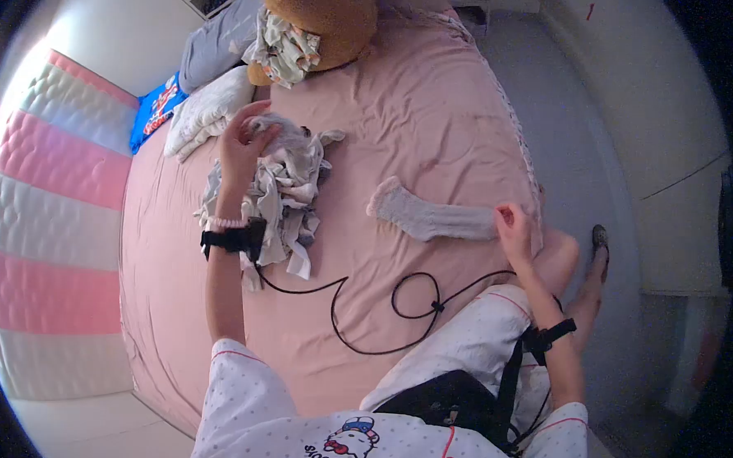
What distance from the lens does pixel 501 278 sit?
0.451 meters

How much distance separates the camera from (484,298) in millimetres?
430

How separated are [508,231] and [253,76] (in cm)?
75.2

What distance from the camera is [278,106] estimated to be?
67.2 centimetres

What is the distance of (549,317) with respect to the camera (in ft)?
1.067

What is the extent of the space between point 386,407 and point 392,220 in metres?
0.366

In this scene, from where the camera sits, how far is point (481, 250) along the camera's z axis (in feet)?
1.574

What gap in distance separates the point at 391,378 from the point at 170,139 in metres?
1.069

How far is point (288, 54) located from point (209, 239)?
49.7cm

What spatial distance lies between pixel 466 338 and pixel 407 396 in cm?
13.9

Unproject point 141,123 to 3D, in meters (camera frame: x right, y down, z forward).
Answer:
(-1.273, -0.608, 0.909)

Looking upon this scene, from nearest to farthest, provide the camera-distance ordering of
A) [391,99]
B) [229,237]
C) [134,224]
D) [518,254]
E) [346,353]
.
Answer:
1. [229,237]
2. [518,254]
3. [346,353]
4. [391,99]
5. [134,224]

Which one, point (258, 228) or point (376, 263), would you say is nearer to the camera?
point (258, 228)

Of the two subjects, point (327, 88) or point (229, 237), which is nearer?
point (229, 237)

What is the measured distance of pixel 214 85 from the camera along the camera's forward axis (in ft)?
2.263

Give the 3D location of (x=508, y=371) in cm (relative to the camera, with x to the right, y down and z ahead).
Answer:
(25.8, 25.3, 34.6)

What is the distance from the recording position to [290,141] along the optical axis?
0.329 meters

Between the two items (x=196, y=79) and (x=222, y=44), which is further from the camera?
(x=196, y=79)

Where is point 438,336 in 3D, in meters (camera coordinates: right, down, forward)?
(0.136, 0.200, 0.430)

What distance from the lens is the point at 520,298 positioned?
1.216 ft

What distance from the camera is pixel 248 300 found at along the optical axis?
0.576m

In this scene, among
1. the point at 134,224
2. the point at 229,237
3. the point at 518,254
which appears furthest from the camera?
the point at 134,224

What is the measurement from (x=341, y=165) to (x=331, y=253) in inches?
8.19
